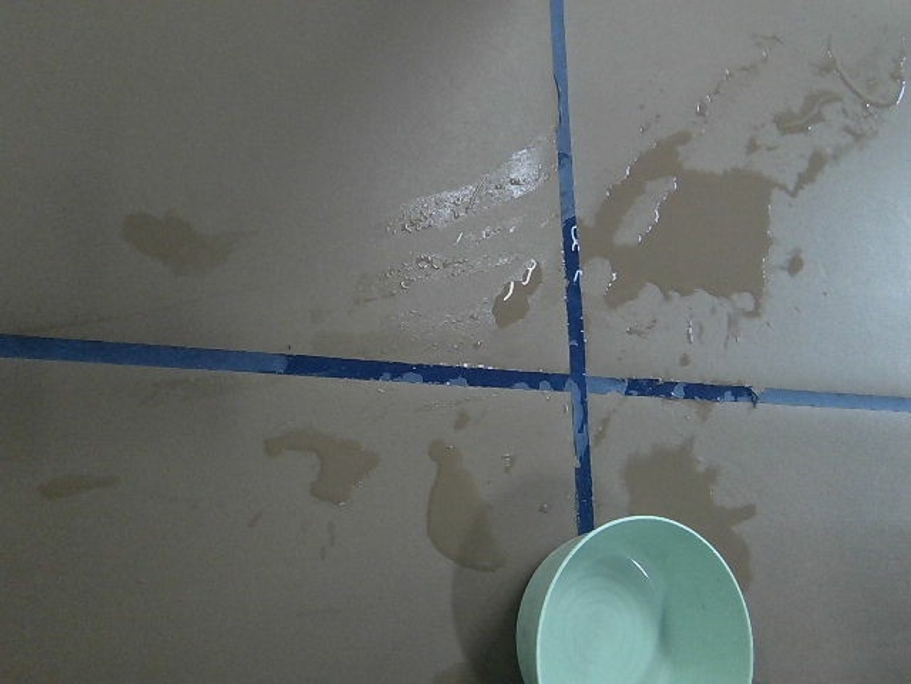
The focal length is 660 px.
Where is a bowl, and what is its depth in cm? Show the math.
Location: (634, 604)
Edge pixels: (523, 599), (743, 599)
Size in the image = 743 - 523 = 220 px
Physical size ≈ 11.2 cm
Depth = focal length * physical size / size in the image = 660 * 11.2 / 220 = 33.6 cm
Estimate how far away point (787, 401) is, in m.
0.423
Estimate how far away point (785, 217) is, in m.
0.458
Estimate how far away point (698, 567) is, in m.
0.336
